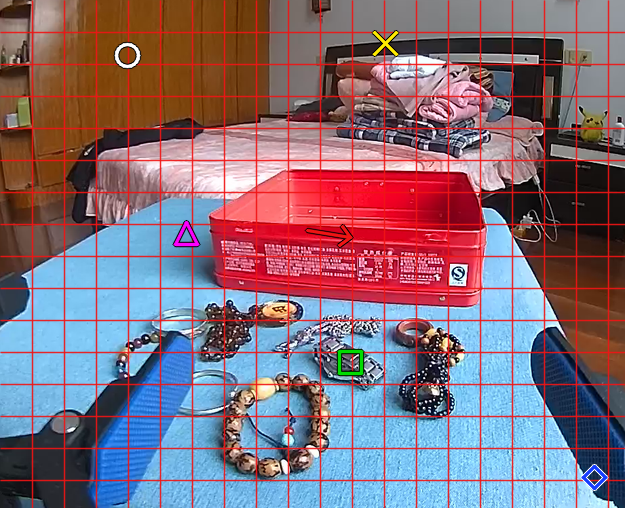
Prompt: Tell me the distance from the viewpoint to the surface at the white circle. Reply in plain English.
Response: The depth of the surface at the white circle is 2.902 m.

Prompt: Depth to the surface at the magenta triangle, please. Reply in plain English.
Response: The estimated depth of the surface at the magenta triangle from the camera is 0.539 m.

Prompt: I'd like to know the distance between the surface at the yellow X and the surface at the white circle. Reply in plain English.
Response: Taking depth into account, the surface at the yellow X and the surface at the white circle are 2.096 m apart.

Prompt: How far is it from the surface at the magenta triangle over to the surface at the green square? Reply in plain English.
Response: The distance separating the surface at the magenta triangle and the surface at the green square is roughly 0.352 m.

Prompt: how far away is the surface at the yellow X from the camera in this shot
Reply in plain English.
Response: In this image, the depth of the surface at the yellow X is roughly 2.813 m.

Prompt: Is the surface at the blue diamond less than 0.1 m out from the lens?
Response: yes

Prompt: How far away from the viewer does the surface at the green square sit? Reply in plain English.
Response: The camera sees the surface at the green square at a depth of 0.260 m.

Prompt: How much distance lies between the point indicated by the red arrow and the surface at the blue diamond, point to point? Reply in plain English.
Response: Between the point indicated by the red arrow and the surface at the blue diamond, the distance is 0.283 m.

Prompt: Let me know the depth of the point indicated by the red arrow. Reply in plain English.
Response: From the lens, the point indicated by the red arrow is about 0.338 m away.

